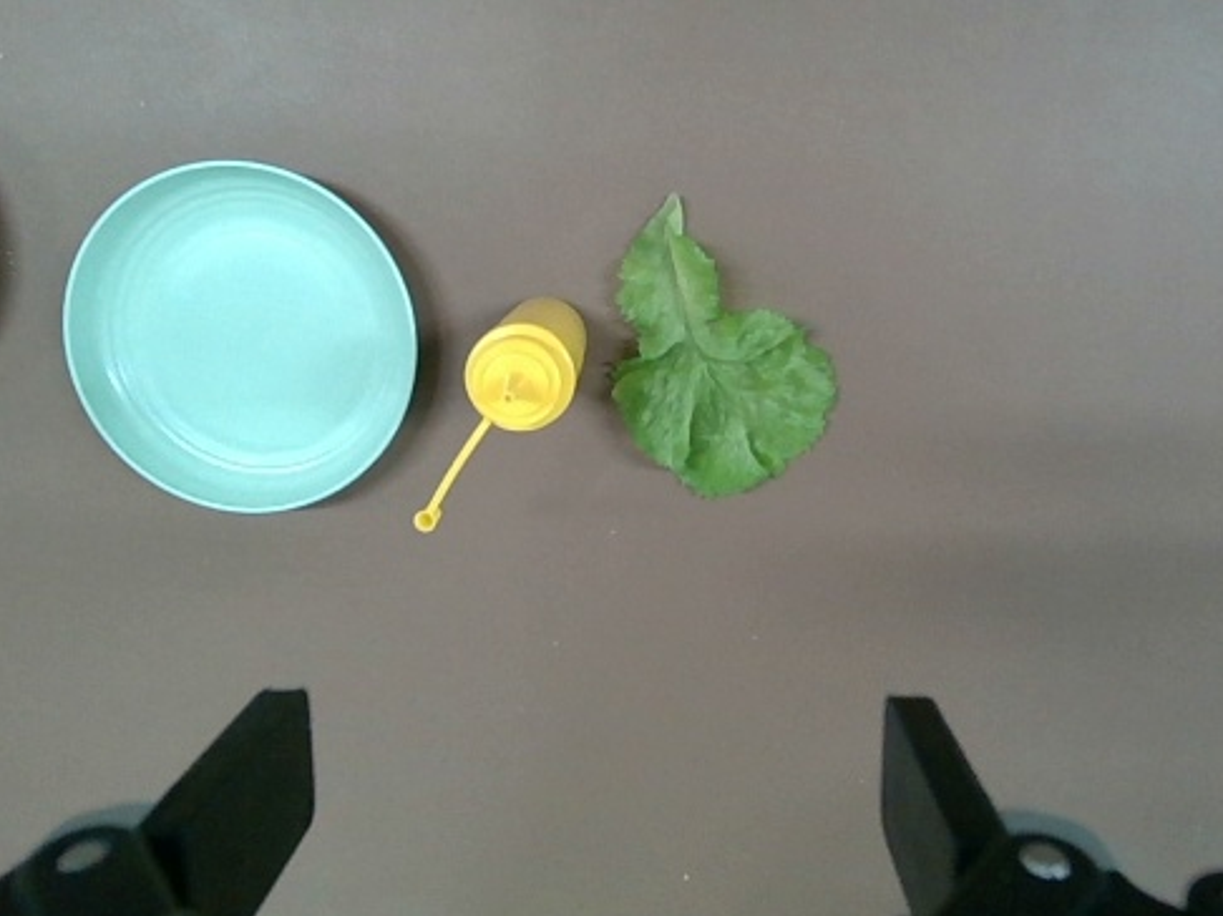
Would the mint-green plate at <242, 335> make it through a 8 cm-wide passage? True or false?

false

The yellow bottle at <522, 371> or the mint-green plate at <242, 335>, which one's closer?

the yellow bottle

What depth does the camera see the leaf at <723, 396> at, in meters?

0.553 m

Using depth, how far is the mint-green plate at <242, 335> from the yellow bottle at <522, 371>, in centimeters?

23.8 cm

